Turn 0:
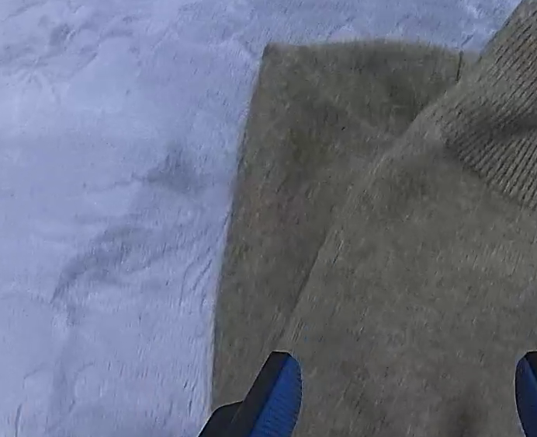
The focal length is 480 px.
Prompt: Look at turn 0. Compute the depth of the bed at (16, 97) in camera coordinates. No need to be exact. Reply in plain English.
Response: The z-distance from the camera to the bed at (16, 97) is 0.19 m.

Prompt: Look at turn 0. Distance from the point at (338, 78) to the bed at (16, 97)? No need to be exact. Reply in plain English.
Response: The straight-line distance between the bed at (16, 97) and the point at (338, 78) is 0.14 m.

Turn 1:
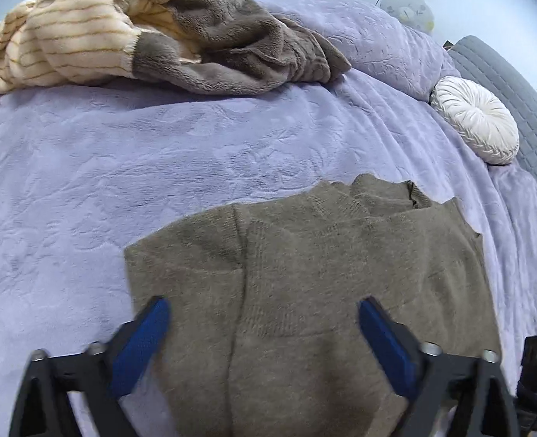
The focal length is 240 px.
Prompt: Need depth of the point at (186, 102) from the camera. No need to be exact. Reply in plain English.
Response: The range from the camera to the point at (186, 102) is 0.22 m.

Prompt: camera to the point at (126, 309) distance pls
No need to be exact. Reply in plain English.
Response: The camera sees the point at (126, 309) at a depth of 0.12 m.

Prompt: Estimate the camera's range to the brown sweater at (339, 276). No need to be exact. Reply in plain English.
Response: The z-distance from the camera to the brown sweater at (339, 276) is 0.17 m.

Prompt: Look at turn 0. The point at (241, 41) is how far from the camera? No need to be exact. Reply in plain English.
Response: The camera's distance to the point at (241, 41) comes out to 0.19 m.

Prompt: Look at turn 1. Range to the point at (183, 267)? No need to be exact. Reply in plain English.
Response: The camera sees the point at (183, 267) at a depth of 0.14 m.

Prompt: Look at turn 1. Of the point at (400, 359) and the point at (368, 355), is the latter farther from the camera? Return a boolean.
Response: True

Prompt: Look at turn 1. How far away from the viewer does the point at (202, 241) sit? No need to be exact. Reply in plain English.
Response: From the lens, the point at (202, 241) is about 0.16 m away.

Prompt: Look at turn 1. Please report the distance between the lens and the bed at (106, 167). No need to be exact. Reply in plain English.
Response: The bed at (106, 167) appears at a camera distance of 0.16 m.

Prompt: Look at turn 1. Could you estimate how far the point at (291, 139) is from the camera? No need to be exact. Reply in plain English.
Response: Relative to the camera, the point at (291, 139) sits at a depth of 0.25 m.

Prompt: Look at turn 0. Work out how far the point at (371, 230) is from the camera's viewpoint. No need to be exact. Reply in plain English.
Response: The z-distance from the camera to the point at (371, 230) is 0.17 m.

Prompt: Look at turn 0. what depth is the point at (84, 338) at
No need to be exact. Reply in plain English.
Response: The point at (84, 338) sits 0.17 m from the camera.

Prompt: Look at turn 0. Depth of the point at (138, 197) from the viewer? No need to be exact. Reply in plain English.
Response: The image puts the point at (138, 197) at a depth of 0.18 m.

